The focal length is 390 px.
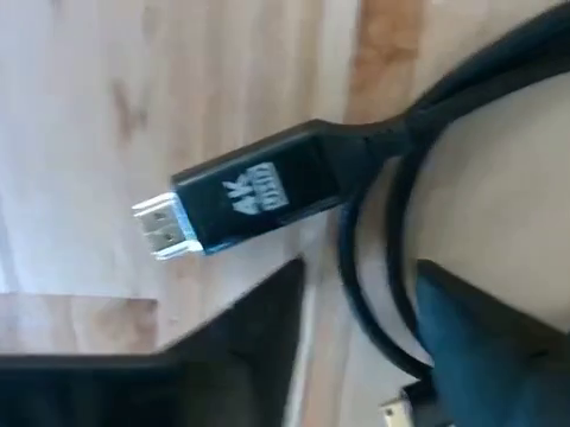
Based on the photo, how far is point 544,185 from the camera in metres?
0.086

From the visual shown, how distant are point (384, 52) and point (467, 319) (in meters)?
0.055

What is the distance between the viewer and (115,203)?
84 millimetres

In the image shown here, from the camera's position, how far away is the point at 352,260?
0.090 m

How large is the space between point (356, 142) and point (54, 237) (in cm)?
6.7

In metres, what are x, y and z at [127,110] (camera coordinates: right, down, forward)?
(-0.030, -0.020, 0.078)

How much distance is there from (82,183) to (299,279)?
0.169 ft

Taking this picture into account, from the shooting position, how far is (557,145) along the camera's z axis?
0.083 m

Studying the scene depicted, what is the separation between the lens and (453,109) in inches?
2.88

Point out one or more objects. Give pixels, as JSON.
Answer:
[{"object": "coiled black cable", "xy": [511, 74]}]

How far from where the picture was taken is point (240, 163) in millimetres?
73

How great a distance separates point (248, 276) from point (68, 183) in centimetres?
4.3

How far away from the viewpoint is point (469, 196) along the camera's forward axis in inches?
3.42

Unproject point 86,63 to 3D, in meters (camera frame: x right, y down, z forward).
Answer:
(-0.037, -0.028, 0.075)

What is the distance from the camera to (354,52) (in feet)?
0.245
